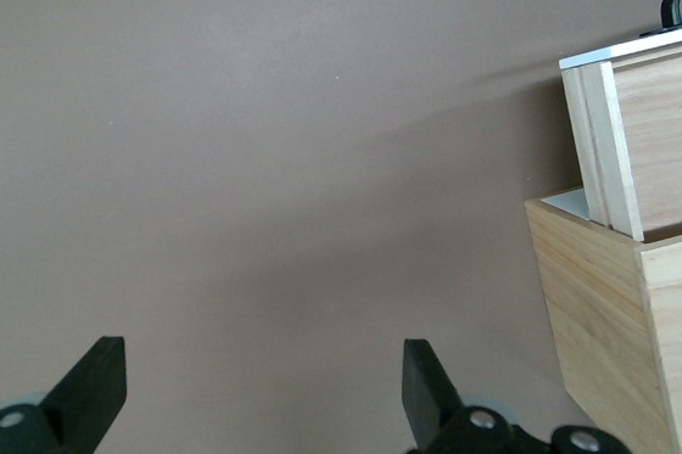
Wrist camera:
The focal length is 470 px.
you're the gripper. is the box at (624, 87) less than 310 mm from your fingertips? No
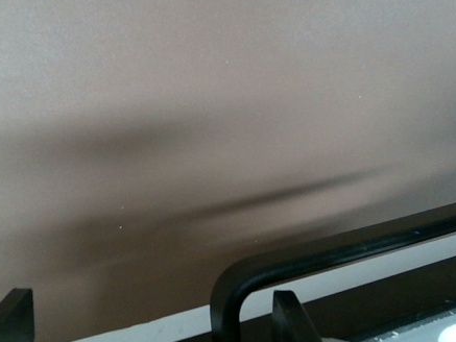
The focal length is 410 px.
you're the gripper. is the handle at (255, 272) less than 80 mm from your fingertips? Yes
